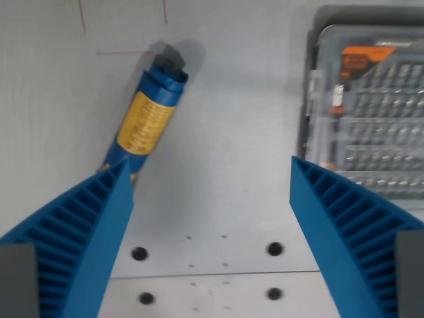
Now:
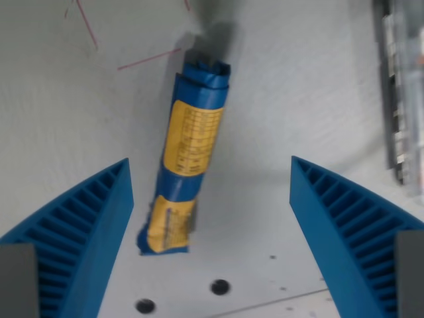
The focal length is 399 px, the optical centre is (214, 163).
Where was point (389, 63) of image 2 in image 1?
[308, 106]
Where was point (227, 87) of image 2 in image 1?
[181, 91]
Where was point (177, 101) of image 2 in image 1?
[139, 92]
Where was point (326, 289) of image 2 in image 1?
[226, 273]
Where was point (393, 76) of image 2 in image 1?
[309, 116]
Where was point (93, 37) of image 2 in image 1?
[83, 23]
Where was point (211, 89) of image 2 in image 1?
[168, 90]
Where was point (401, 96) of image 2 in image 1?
[312, 133]
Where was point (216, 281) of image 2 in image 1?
[138, 248]
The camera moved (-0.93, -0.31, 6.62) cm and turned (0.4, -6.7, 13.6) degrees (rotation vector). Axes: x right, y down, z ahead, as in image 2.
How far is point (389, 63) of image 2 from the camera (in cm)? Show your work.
Match in image 1: (308, 106)
Lens distortion: small
Corrected for the turn = (308, 106) rotated by (-0.4, 6.7, -13.6) degrees = (342, 80)
Disparity in x = 342 - 389 = -47 px
Pixels from centre = 342 - 214 = 128 px
Depth = (focal length * move right - pixels from centre * move ahead) / disparity = (399 * (-0.93) - 128 * 6.62) / (-47) = (-371.07 - 847.36) / (-47) = -1218.43 / (-47) = 25.9 cm
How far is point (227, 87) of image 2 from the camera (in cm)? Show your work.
Match in image 1: (181, 91)
Lens distortion: small
Corrected for the turn = (181, 91) rotated by (-0.4, 6.7, -13.6) degrees = (212, 98)
Disparity in x = 212 - 227 = -15 px
Pixels from centre = 212 - 214 = -2 px
Depth = (focal length * move right - pixels from centre * move ahead) / disparity = (399 * (-0.93) - (-2) * 6.62) / (-15) = (-371.07 - (-13.24)) / (-15) = -357.83 / (-15) = 23.9 cm
